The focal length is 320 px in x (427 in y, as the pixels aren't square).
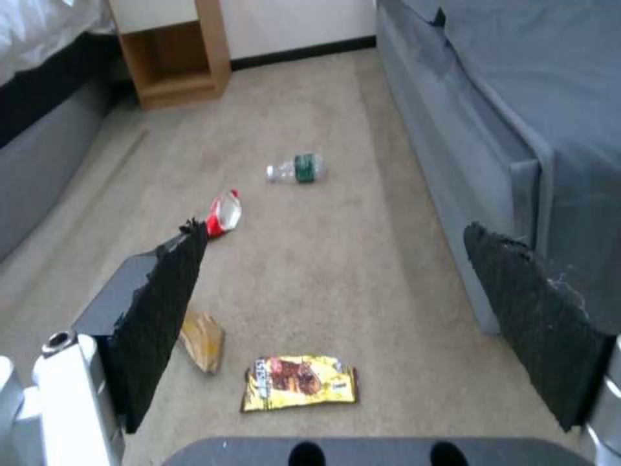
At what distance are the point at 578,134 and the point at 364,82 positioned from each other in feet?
3.74

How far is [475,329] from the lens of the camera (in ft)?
1.93

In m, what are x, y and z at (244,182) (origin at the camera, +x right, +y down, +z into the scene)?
(-0.216, -0.121, 1.013)

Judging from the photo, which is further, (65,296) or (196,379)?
(65,296)

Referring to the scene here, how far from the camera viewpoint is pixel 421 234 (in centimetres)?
76.2

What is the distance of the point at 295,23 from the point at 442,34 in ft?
3.83

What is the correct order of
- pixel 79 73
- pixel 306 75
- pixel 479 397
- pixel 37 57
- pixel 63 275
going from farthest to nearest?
pixel 306 75
pixel 79 73
pixel 37 57
pixel 63 275
pixel 479 397

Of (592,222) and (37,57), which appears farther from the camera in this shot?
(37,57)

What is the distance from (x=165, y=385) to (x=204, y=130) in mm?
914

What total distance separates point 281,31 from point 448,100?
4.316ft

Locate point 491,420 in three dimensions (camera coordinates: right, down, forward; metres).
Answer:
(0.280, 0.220, 0.488)

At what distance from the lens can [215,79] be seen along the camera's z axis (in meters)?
1.51

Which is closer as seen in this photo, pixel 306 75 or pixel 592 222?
pixel 592 222

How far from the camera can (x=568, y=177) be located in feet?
1.16

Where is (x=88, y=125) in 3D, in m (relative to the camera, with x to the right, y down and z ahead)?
(-0.961, -0.345, 1.346)

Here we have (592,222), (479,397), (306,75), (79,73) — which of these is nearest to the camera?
(592,222)

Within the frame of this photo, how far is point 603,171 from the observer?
1.147ft

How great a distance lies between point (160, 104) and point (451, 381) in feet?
5.11

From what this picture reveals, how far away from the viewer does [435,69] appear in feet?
2.21

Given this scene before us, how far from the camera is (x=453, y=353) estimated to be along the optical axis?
565mm

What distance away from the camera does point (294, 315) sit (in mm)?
662

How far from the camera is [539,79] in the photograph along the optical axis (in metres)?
0.46

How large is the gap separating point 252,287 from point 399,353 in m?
0.34
